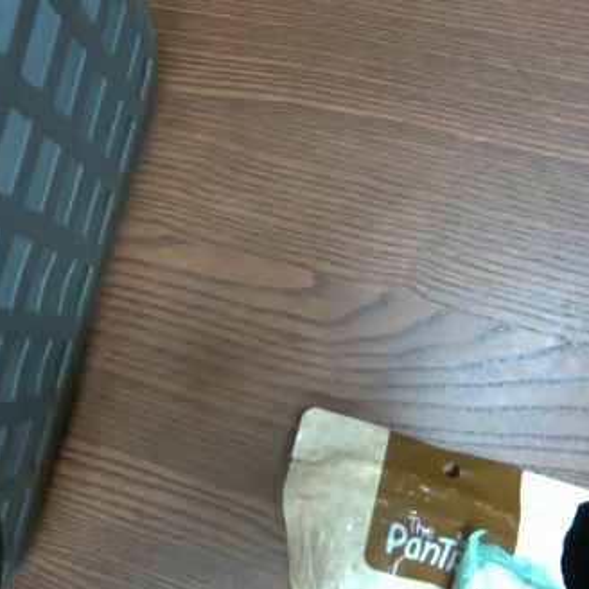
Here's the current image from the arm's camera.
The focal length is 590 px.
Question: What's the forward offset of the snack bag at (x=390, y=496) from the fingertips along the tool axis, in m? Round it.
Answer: 0.14 m

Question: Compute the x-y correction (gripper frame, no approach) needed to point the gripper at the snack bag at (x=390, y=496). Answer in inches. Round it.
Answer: right: 2 in and down: 5 in

